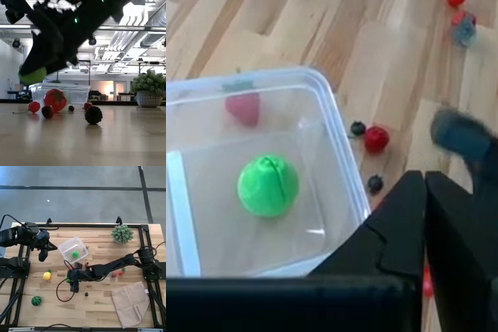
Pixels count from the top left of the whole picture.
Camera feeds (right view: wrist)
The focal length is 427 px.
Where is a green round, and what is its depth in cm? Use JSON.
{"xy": [268, 184], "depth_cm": 35.1}
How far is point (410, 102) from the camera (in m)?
0.476
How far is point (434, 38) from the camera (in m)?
0.538
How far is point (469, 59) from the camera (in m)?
0.535
